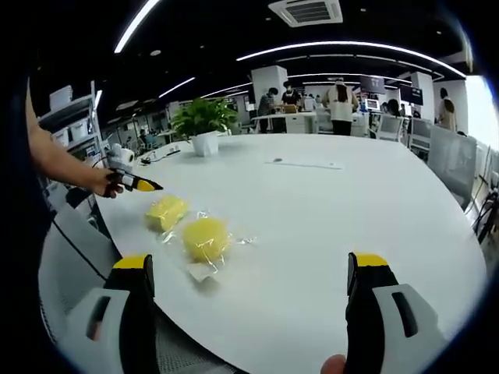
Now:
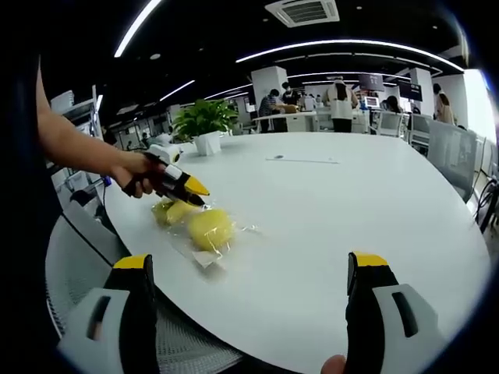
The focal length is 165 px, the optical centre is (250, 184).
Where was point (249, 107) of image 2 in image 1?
[248, 105]
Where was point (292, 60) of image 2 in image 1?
[294, 60]
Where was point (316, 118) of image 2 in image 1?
[315, 118]
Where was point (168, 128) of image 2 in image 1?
[166, 125]
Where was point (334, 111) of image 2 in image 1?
[333, 112]
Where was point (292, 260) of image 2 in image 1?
[290, 276]
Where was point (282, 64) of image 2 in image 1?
[283, 63]
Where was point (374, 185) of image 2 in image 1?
[375, 194]
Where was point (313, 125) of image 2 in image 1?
[312, 126]
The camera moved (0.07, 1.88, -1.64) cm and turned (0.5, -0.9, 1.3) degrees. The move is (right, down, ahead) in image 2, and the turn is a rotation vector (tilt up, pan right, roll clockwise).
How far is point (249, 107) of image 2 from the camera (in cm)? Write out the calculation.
Same point in image 1: (248, 105)
Lens distortion: too large to triangulate
Depth: about 546.1 cm
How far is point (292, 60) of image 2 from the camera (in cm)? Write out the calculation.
Same point in image 1: (294, 60)
Lens distortion: too large to triangulate
Depth: about 404.2 cm
